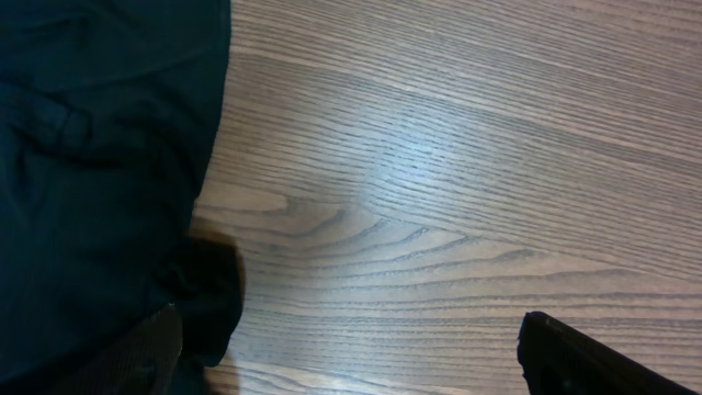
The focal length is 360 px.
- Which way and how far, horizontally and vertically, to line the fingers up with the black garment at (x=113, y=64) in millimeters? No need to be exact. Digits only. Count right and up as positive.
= (-141, 52)
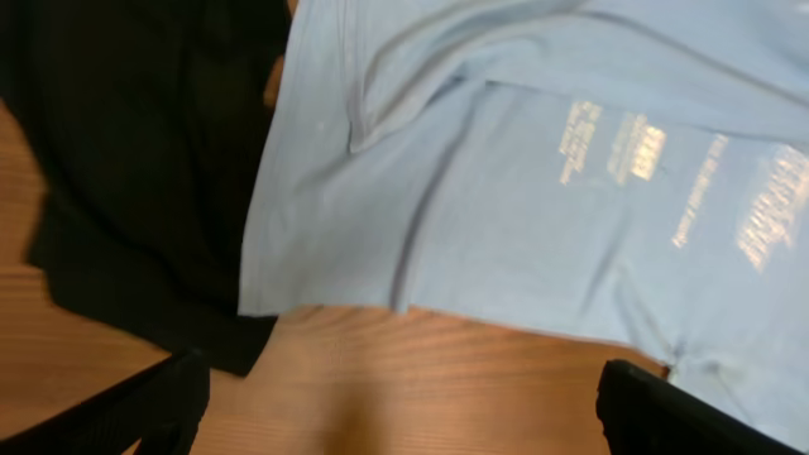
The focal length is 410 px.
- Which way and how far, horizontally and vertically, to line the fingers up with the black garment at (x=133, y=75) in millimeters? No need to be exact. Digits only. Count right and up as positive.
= (-178, 45)
